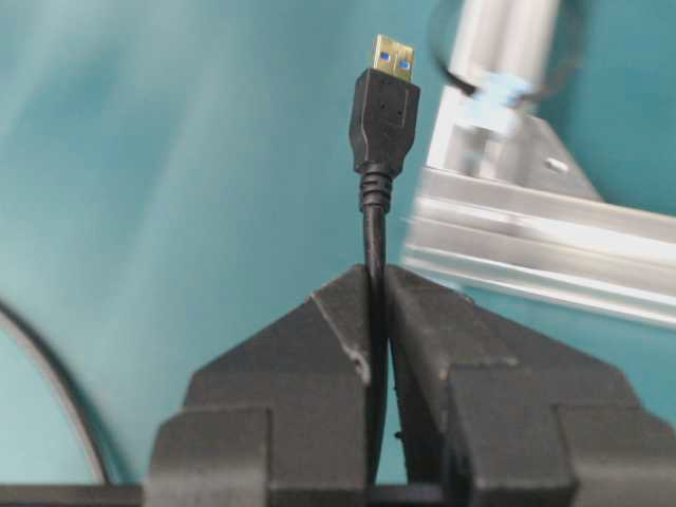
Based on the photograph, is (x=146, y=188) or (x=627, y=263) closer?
(x=627, y=263)

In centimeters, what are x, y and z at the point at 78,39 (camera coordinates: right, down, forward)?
(-10.4, -9.1, 27.9)

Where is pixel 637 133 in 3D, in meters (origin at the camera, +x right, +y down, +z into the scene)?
(0.116, -0.050, 0.263)

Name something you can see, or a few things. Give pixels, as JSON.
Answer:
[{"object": "wire", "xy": [374, 238]}]

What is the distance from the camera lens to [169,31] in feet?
0.916

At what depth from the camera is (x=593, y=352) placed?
23.9cm

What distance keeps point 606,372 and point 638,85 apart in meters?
0.223

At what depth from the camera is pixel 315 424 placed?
0.071 meters

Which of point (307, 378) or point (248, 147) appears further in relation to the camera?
point (248, 147)

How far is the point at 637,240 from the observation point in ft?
0.718

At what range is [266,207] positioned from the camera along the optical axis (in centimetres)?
25.6

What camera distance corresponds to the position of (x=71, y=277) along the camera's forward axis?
0.249 metres

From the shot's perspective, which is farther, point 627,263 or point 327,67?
point 327,67

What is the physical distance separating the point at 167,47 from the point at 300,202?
0.087 metres

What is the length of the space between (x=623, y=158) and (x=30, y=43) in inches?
9.41

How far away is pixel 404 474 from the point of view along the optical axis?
226mm

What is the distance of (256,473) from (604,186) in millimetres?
226

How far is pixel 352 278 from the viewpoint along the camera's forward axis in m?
0.134
